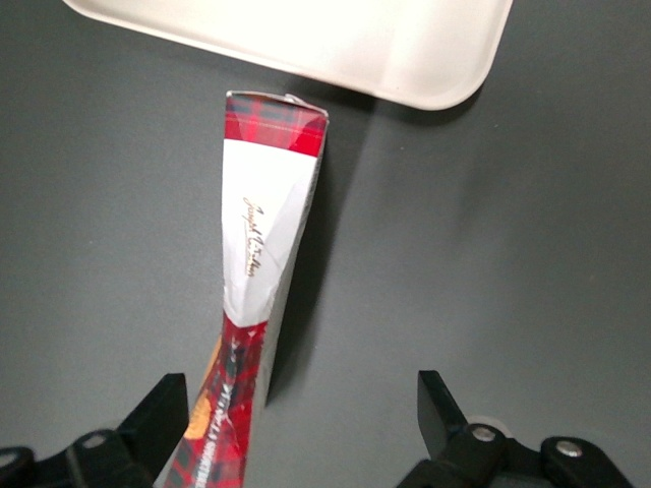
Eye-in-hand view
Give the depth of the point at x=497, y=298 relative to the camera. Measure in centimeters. 26.7 cm
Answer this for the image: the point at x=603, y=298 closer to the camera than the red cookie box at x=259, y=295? nope
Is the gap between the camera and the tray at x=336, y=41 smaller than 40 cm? yep
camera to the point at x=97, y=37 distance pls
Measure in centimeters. 23.9 cm
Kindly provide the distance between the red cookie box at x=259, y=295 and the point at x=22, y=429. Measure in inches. 10.8 in
